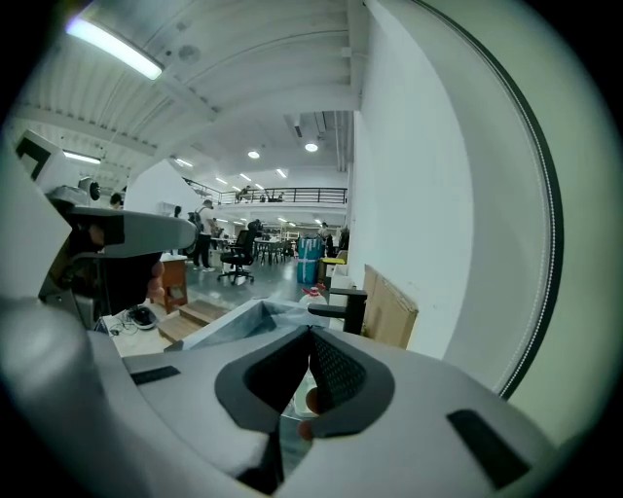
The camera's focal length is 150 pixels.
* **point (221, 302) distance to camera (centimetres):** 182.1
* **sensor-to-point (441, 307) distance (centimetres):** 16.0
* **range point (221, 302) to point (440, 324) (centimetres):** 231.8
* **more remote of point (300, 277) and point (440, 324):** point (300, 277)
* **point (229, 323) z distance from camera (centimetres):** 45.2
